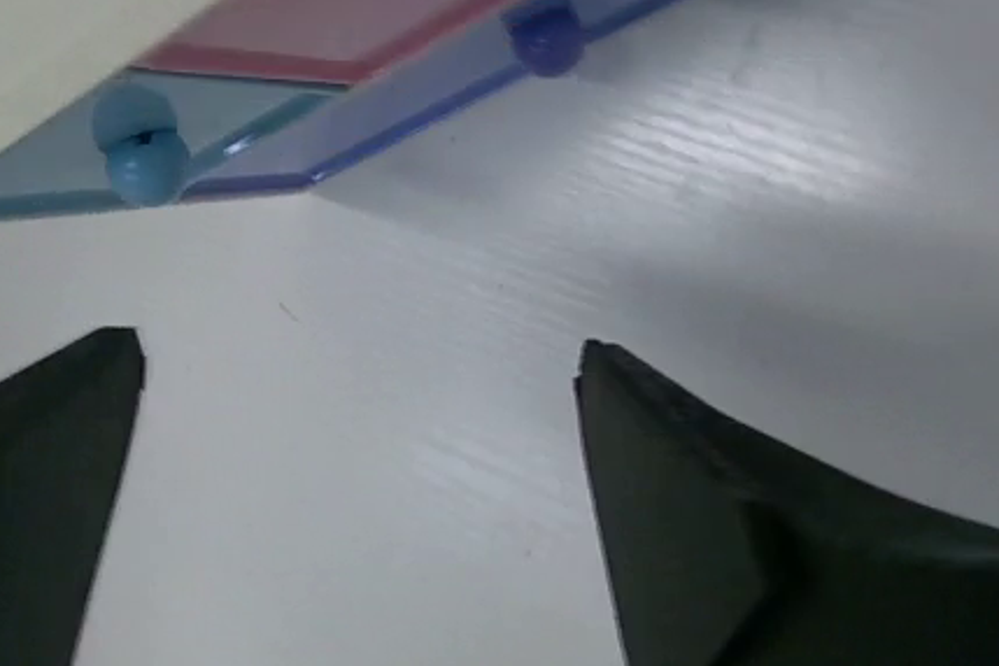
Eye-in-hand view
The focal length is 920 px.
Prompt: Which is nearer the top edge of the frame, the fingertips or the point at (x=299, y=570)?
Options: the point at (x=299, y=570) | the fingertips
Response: the fingertips

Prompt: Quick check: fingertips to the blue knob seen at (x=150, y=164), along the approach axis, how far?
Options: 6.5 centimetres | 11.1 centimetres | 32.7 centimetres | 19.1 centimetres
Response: 6.5 centimetres

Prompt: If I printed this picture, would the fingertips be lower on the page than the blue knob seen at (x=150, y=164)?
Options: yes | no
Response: yes

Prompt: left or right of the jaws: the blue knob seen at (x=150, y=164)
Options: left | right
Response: left

